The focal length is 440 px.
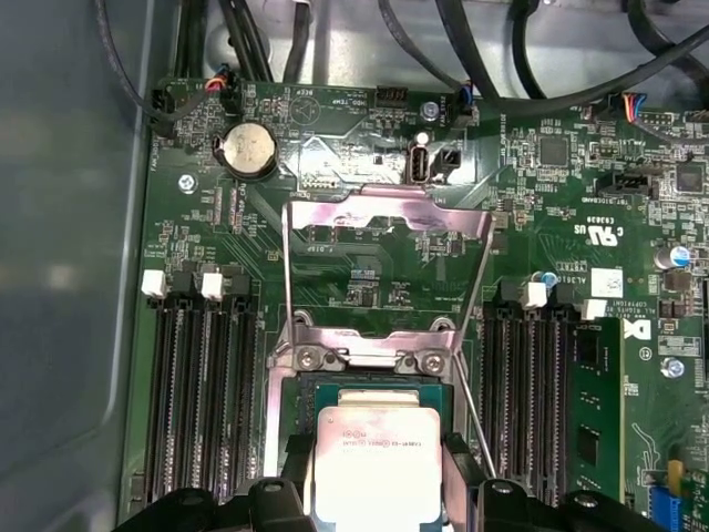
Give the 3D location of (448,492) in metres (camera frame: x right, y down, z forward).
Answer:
(0.031, 0.071, 0.141)

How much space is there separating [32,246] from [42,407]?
0.045 m

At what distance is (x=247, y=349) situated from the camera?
0.543 ft

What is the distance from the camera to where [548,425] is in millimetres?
165

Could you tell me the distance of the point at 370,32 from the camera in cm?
19.6

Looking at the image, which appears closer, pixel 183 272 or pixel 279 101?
pixel 183 272

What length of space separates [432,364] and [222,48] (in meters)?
0.162

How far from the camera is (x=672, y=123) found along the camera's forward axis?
0.600ft

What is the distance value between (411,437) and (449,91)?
0.141 meters

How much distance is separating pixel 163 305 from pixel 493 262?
0.126 metres

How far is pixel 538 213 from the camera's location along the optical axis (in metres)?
0.177

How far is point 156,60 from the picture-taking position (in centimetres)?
17.7

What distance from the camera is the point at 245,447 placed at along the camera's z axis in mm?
163

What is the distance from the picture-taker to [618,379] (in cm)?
13.9

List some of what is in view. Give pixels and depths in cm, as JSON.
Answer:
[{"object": "cpu", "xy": [378, 448], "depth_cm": 15.0}]

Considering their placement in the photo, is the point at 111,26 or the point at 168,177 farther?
the point at 168,177

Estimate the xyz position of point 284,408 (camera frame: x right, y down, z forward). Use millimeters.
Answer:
(-25, 52, 164)

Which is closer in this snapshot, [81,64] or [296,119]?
[81,64]
